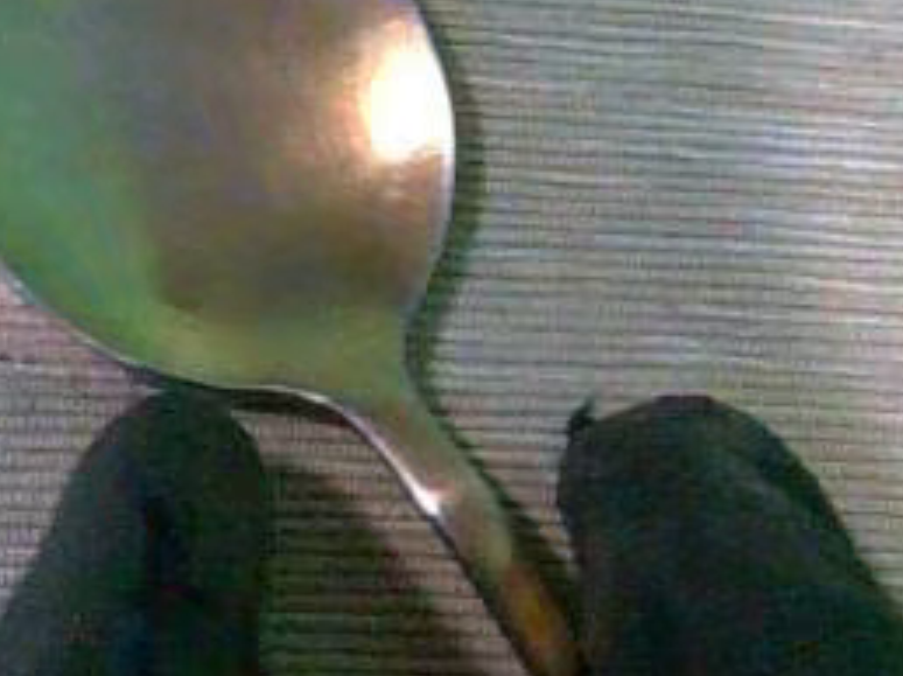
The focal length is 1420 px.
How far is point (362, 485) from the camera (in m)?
0.103
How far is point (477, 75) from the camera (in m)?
0.119
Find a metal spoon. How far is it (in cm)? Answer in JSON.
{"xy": [159, 43], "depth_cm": 11.0}
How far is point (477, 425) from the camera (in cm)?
10.7
